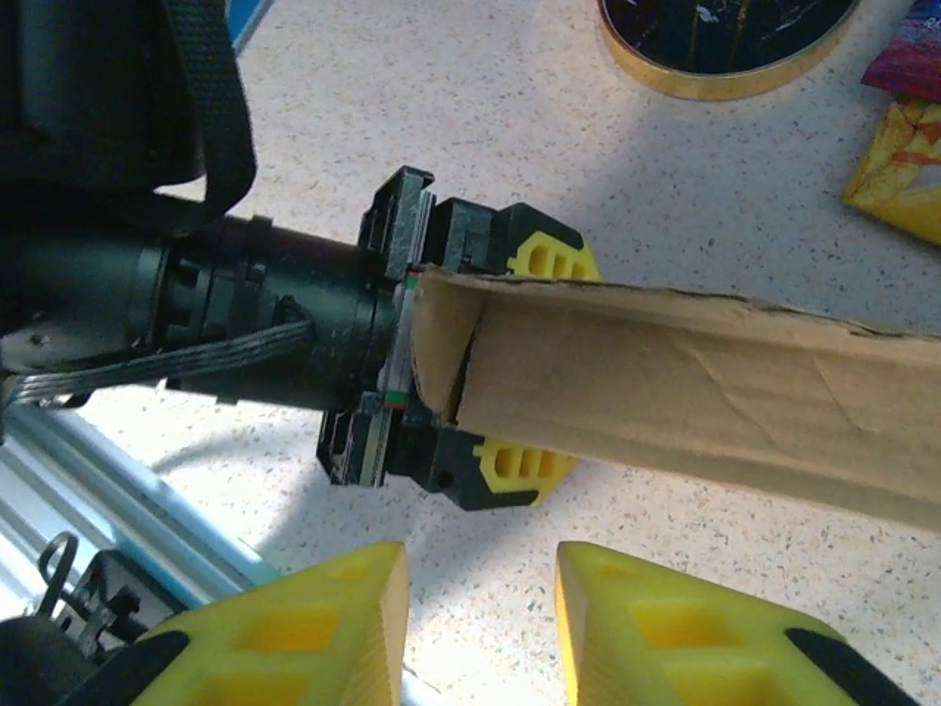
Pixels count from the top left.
<question>If the robot moves its gripper to the left, does the gripper head away from the small snack packet near (897,183)?</question>
<answer>Yes.</answer>
<question>Judging by depth from the camera, is the cardboard near (756,396) closer or farther than the small snack packet near (897,183)?</question>
<answer>closer</answer>
<question>Does shifting the cardboard near (756,396) leftward increase its distance from the gripper?</question>
<answer>No.</answer>
<question>Measured from the small snack packet near (897,183), is the cardboard near (756,396) up or down in the camera frame?</question>
<answer>down</answer>
